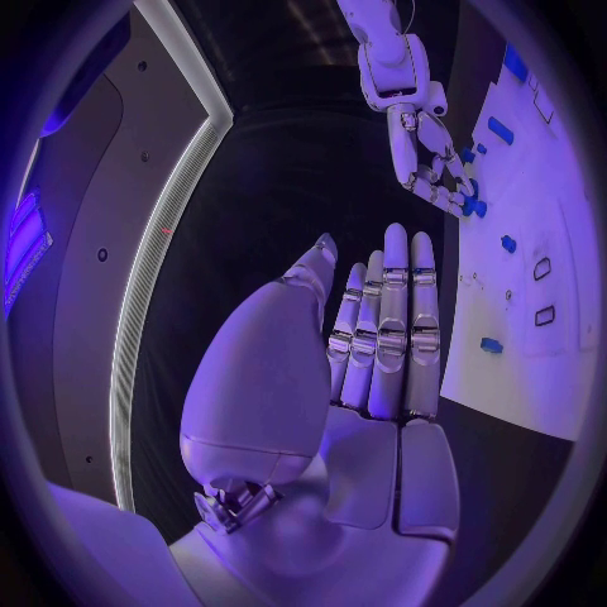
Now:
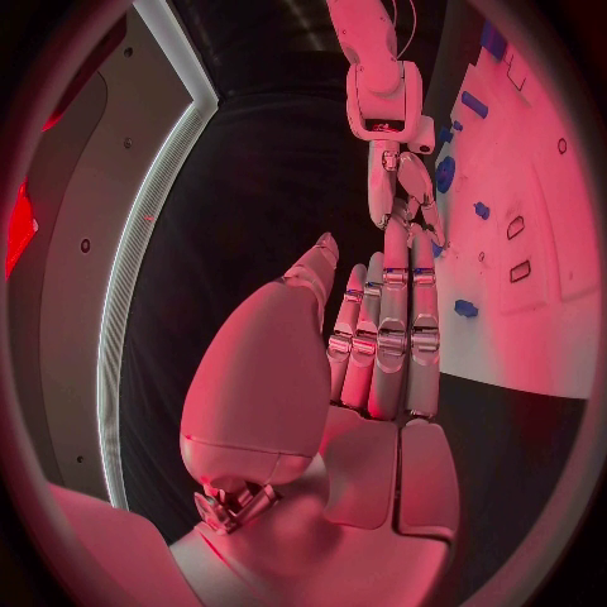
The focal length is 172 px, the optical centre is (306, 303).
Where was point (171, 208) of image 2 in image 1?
[187, 220]
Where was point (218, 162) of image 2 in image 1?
[234, 177]
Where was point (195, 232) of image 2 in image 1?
[211, 246]
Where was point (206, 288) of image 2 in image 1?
[223, 304]
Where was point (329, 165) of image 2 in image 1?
[347, 181]
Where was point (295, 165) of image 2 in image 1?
[312, 181]
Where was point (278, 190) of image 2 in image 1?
[296, 207]
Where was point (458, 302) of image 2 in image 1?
[484, 340]
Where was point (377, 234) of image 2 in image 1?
hidden
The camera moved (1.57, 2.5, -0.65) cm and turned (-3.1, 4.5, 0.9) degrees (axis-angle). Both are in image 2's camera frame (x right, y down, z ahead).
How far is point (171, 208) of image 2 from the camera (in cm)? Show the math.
In image 1: (187, 220)
Lens distortion: too large to triangulate
Depth by eye ~ 87.8 cm
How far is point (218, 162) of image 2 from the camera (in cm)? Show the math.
In image 1: (234, 177)
Lens distortion: too large to triangulate
Depth by eye ~ 80.7 cm
